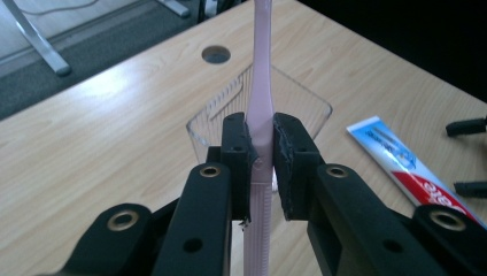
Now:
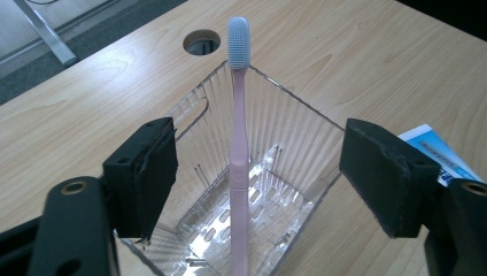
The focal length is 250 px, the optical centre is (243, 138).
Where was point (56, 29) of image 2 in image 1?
[48, 38]
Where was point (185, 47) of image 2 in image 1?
[203, 57]
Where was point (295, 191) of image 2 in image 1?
hidden
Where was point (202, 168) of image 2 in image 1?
hidden
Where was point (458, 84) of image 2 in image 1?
[398, 92]
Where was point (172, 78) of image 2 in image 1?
[196, 79]
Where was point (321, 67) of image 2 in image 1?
[305, 76]
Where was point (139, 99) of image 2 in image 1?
[171, 93]
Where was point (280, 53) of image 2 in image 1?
[276, 65]
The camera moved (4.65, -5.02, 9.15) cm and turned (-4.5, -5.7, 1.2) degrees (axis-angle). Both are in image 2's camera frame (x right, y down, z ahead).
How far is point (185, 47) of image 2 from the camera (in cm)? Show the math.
Match in image 1: (203, 57)
Lens distortion: small
With the camera's turn undone = (203, 57) rotated by (4.5, 5.7, -1.2) degrees = (225, 36)
Disparity in x = 225 − 185 = 40 px
Pixels from centre = 225 − 243 = -18 px
Depth = (focal length × move right − pixels from centre × move ahead) / disparity = (250 × 4.65 − (-18) × 9.15) / 40 = (1162.5 − (-164.7)) / 40 = 1327.2 / 40 = 33.2 cm
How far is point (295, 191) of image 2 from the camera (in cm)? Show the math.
Match in image 1: hidden, so can't triangulate
Depth ≈ 22.6 cm
